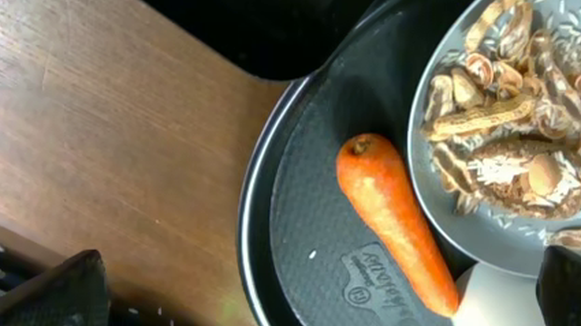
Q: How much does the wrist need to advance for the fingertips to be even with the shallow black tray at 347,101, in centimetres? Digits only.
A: 13
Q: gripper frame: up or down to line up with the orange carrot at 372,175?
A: down
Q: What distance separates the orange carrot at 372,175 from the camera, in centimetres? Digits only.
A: 21
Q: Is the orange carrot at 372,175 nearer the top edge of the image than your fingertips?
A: yes
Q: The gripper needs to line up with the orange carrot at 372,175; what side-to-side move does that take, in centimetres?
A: right 2
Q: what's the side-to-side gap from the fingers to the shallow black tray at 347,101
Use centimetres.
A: right 1
